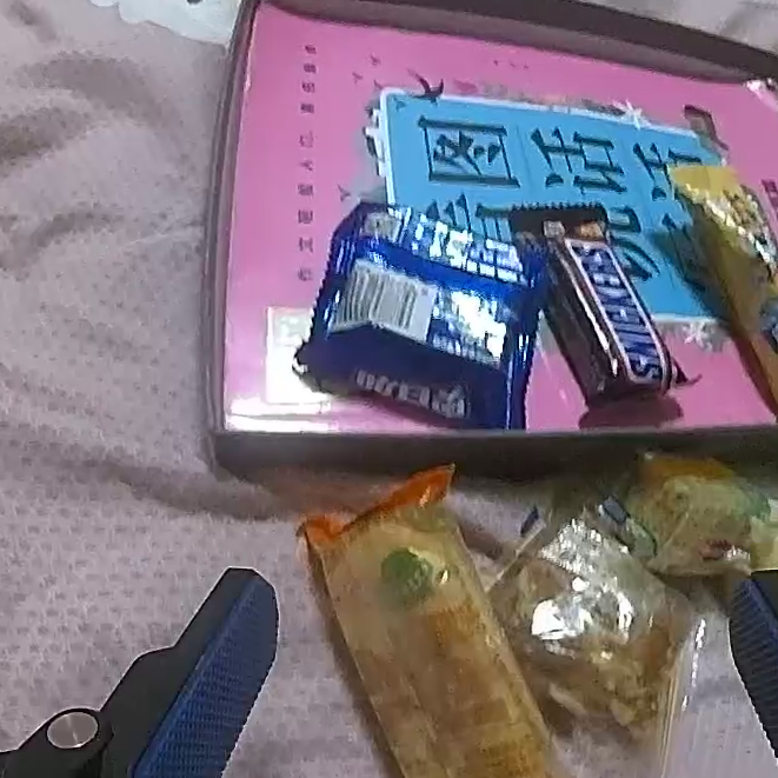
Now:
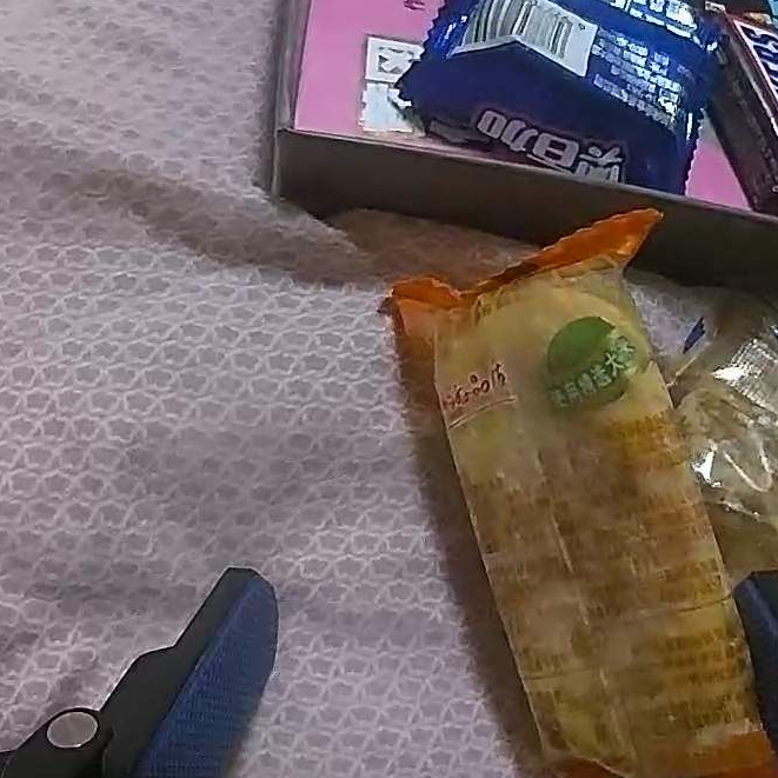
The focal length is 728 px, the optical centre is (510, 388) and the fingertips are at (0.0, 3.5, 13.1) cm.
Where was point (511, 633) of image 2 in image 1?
[392, 747]
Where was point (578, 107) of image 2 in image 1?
[425, 363]
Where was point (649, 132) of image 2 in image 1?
[481, 372]
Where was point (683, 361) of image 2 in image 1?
[521, 542]
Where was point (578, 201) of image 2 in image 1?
[417, 452]
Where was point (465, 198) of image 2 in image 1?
[342, 454]
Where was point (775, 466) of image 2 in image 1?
[587, 617]
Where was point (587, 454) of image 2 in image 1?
[415, 633]
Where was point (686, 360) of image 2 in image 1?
[524, 541]
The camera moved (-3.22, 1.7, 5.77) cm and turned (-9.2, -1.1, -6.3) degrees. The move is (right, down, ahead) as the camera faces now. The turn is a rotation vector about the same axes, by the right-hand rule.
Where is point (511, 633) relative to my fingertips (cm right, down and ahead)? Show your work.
In image 1: (392, 747)
Lens distortion: too large to triangulate
Estimated depth ~ 11.1 cm
Right of the camera ~ 0.0 cm
Down from the camera ~ 3.9 cm
Offset = (right, down, depth) - fingertips = (0.0, 3.9, 11.1) - (0.0, 3.5, 13.1) = (0.0, 0.4, -2.0) cm
Is that point where the fingertips would close? yes
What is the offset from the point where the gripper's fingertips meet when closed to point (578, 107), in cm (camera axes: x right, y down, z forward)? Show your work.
In image 1: (425, 363)
Lens distortion: large, but it mostly cancels out here
Without the rotation = (425, 363) rotated by (9.2, 1.1, 6.3) degrees = (447, 236)
Disparity in x = 447 - 578 = -131 px
Pixels from centre = 447 - 510 = -63 px
Depth = (focal length * move right - pixels from centre * move ahead) / disparity = (728 * (-3.22) - (-63) * 5.77) / (-131) = (-2344.16 - (-363.51)) / (-131) = -1980.65 / (-131) = 15.1 cm
Right of the camera ~ 1.5 cm
Down from the camera ~ -6.2 cm
Offset = (right, down, depth) - fingertips = (1.5, -6.2, 15.1) - (0.0, 3.5, 13.1) = (1.5, -9.7, 2.0) cm
Is that point where the fingertips would close? no
